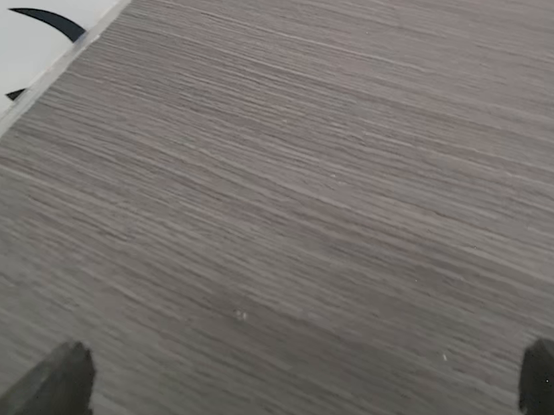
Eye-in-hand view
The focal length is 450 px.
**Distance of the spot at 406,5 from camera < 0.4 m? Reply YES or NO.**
YES

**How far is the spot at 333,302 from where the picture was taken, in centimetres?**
17.2 cm

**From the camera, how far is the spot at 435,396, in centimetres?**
15.6 cm

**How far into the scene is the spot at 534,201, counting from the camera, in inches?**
7.3 in

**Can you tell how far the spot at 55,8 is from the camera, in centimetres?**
30.3 cm

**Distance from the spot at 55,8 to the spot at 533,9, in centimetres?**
31.5 cm

